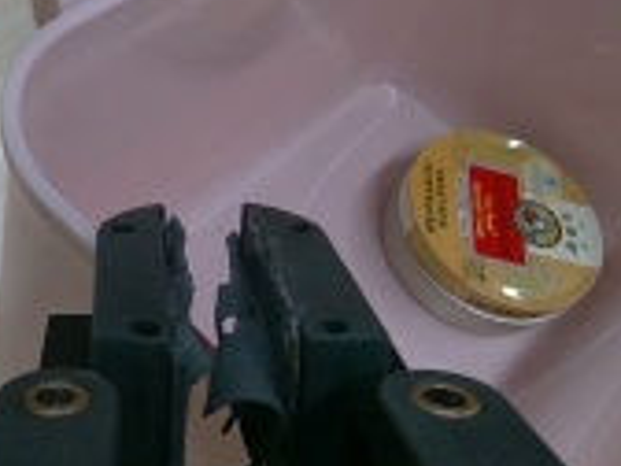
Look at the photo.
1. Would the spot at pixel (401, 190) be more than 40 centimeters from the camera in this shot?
Nope
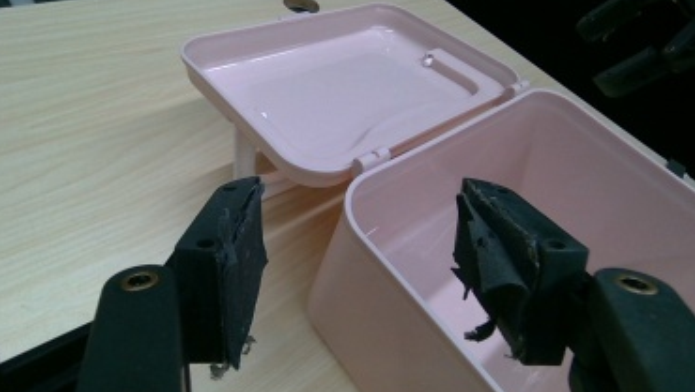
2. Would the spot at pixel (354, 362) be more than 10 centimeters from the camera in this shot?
Yep
